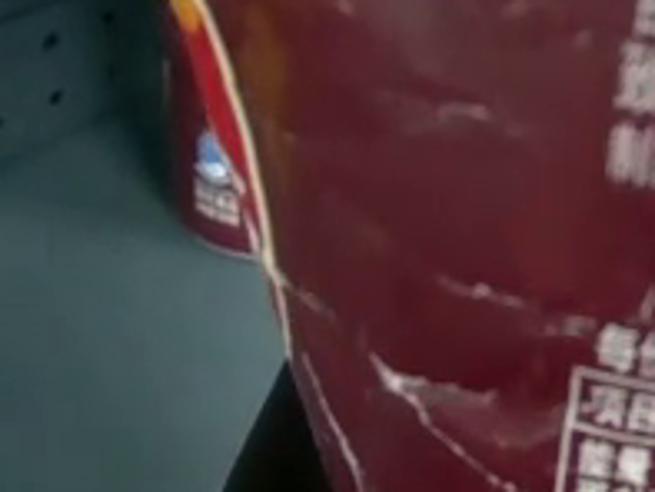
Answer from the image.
Estimate how far pixel (147, 483) lies from pixel (51, 453) in the physical scene. Tell me briefly.
=> Around 29 millimeters, point to point.
Estimate the camera's range to pixel (141, 400). Answer in a sentence.
=> Pixel (141, 400) sits about 339 millimeters away.
Please report the distance between the lens and pixel (51, 453). Tell me briefly.
=> 321 millimeters from the camera.
Work out how far pixel (217, 340) is from the camera's viewpoint. Tell me briefly.
=> About 359 millimeters.
Determine whether pixel (147, 483) is located at a distance greater than 470 millimeters from the camera.
=> no
